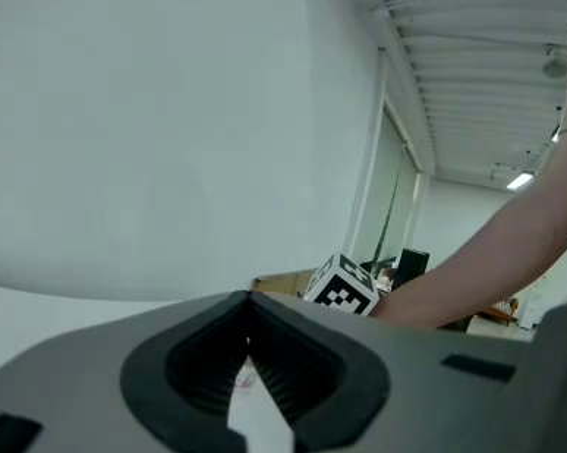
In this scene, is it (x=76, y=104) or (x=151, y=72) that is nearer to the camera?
(x=76, y=104)

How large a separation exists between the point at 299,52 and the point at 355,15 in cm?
76.1

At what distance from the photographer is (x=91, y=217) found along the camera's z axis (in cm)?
40.0

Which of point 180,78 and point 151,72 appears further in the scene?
point 180,78

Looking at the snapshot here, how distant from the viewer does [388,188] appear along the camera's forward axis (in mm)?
2624

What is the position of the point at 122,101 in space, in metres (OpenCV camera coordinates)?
(-0.365, -0.276, 0.369)

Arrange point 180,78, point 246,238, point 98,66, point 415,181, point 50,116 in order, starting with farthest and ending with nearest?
point 415,181 → point 246,238 → point 180,78 → point 98,66 → point 50,116

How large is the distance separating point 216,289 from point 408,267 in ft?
9.924

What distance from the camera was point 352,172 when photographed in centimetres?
134.2

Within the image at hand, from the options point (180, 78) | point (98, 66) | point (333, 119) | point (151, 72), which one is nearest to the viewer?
point (98, 66)

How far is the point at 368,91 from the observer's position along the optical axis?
1303 millimetres

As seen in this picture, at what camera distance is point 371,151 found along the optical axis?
1.420 meters

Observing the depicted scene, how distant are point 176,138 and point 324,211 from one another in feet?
2.846

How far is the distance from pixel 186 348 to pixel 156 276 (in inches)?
24.14

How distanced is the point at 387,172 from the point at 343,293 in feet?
8.451

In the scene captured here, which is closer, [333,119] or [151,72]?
[151,72]

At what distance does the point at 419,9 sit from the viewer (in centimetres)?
99.5

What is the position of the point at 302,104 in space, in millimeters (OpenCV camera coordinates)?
(92, -502, 836)

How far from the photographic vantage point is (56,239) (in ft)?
1.143

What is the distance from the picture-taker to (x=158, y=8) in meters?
0.329

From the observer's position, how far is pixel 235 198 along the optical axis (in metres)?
0.712

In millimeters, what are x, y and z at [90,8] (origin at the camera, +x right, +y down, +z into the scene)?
(-413, -464, 220)

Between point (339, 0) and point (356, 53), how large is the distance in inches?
13.14
